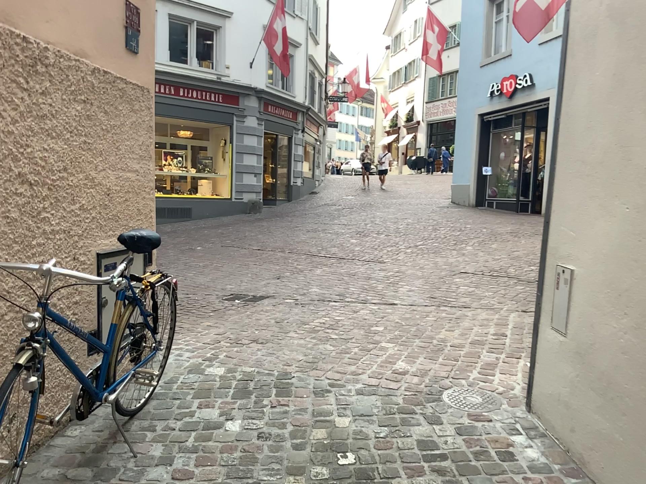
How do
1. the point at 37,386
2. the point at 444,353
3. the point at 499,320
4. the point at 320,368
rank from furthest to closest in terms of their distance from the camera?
the point at 499,320, the point at 444,353, the point at 320,368, the point at 37,386

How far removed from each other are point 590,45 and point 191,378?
263 centimetres

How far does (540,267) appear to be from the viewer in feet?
8.62

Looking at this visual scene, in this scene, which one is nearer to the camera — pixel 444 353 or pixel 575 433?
pixel 575 433

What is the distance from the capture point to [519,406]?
9.02 feet

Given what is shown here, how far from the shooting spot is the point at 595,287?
7.17 ft

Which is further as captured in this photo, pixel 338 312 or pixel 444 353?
pixel 338 312

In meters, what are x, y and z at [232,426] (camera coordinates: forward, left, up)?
(2.55, 0.40, -0.87)

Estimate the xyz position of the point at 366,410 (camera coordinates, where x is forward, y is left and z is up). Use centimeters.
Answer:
(271, -24, -85)

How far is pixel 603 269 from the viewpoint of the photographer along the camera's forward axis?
2139mm

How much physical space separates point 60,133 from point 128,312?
857 millimetres

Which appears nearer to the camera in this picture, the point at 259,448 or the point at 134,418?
the point at 259,448

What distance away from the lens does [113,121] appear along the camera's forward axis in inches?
112

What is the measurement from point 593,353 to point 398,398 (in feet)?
3.39

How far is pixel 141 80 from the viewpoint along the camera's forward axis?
3139mm

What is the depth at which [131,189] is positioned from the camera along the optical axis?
309cm

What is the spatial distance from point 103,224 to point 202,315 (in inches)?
69.8

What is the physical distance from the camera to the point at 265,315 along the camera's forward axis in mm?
4465

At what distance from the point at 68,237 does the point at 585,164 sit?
7.63 feet

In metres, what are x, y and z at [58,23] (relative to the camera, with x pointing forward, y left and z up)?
(2.37, 1.14, 0.97)

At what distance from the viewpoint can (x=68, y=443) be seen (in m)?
2.37

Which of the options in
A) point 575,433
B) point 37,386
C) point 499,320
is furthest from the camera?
point 499,320

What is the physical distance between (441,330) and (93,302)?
2.51 m
